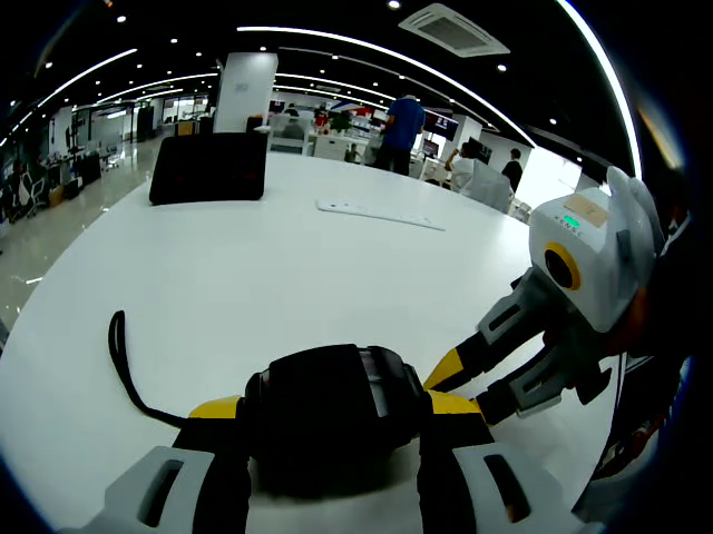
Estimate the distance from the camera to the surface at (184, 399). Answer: 12.1 centimeters
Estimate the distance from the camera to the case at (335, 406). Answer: 7.2 centimeters
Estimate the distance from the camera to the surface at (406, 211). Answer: 52.4 centimeters
